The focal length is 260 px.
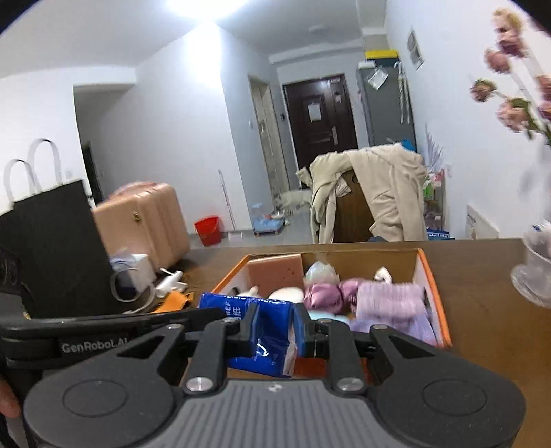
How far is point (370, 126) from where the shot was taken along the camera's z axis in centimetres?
250.0

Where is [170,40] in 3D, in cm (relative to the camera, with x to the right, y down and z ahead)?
(-131.5, -257.5, 216.7)

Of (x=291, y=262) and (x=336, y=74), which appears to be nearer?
(x=291, y=262)

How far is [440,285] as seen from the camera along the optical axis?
394 millimetres

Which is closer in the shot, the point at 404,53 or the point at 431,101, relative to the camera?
the point at 431,101

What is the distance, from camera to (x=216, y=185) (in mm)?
2906

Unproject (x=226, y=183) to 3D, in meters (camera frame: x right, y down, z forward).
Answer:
(-0.586, -0.760, 2.859)

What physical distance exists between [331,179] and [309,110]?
3775 mm

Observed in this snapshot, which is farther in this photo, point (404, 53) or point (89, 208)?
point (404, 53)

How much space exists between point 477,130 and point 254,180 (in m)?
2.59

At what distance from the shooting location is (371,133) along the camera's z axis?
2546mm

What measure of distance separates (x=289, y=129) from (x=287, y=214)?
1.96 m

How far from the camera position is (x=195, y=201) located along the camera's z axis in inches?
121.68

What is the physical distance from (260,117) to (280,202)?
53.74 inches

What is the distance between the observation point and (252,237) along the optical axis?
9.823ft

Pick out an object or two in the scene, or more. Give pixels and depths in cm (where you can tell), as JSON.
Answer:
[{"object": "tissue pack", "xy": [262, 331]}, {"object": "box", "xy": [434, 294], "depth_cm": 27.8}, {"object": "black paper bag", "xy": [52, 241]}, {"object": "lilac knit", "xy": [393, 303], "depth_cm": 32.0}]

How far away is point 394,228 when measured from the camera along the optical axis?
3.234ft

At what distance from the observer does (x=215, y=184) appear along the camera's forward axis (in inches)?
114.47
